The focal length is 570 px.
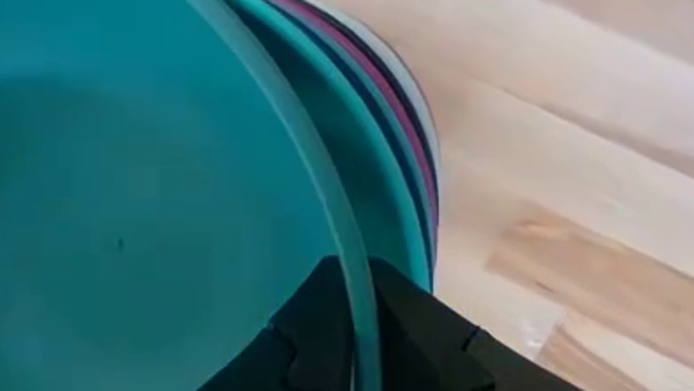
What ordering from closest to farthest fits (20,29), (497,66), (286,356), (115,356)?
(286,356) < (20,29) < (115,356) < (497,66)

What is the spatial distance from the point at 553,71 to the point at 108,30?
0.229 m

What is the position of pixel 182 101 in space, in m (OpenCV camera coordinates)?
(-0.036, -0.020, 0.121)

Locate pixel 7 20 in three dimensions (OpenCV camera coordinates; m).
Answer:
(-0.072, -0.037, 0.115)

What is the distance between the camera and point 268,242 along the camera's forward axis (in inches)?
4.89

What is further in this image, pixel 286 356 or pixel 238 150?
pixel 238 150

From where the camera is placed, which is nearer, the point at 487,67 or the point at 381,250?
the point at 381,250

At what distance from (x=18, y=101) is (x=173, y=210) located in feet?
0.146

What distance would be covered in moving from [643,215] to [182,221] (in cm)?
24.7

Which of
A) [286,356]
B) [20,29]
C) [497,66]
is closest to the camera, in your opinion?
[286,356]

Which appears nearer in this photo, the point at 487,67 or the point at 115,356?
the point at 115,356

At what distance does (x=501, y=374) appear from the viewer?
6.5cm

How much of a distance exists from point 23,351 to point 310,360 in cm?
10.8

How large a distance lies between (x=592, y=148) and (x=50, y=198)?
0.250 m

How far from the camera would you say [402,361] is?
0.246 ft

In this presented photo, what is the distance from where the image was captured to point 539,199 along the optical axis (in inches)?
11.81

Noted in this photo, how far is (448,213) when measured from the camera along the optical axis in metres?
0.308

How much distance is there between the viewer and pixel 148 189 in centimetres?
13.1

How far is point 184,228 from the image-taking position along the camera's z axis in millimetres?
132

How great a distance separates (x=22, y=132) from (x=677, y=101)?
0.280m

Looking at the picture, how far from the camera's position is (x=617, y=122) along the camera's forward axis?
0.940ft

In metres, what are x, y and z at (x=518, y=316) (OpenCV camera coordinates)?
(0.091, 0.065, 0.316)

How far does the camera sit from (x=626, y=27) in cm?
27.7
